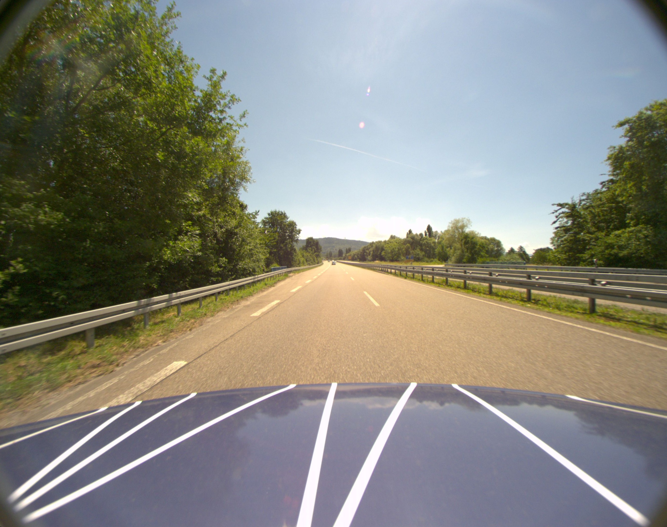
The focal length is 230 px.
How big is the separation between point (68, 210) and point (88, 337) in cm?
360

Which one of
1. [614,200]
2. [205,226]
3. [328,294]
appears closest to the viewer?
[205,226]

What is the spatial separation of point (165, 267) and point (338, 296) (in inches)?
270

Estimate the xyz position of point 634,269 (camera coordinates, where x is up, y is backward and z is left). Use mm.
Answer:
(-232, -15979, -20432)

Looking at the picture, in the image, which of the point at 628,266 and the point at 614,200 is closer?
the point at 628,266

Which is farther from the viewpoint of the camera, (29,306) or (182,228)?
(182,228)

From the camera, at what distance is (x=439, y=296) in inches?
401

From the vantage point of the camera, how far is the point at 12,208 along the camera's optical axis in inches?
198

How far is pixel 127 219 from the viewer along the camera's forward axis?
23.0 ft

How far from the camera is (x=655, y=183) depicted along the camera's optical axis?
53.8 feet

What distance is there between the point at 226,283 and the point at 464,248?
52684mm

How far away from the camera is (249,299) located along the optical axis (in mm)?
10928

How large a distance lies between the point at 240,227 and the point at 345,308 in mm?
8690

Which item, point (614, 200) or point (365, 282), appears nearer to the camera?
point (365, 282)

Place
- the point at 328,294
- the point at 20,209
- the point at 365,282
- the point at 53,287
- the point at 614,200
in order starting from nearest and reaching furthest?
the point at 20,209 < the point at 53,287 < the point at 328,294 < the point at 365,282 < the point at 614,200

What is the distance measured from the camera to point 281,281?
21.8 meters

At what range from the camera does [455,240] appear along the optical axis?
164 ft

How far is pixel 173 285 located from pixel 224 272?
8.18 ft

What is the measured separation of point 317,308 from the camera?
856 centimetres

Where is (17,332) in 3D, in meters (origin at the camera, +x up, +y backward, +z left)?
(-1.33, -4.69, 6.35)

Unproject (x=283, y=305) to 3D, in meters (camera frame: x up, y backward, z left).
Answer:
(-1.55, -9.33, 2.04)

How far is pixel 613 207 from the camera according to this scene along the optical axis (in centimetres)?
2142

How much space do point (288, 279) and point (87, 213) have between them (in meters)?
20.1
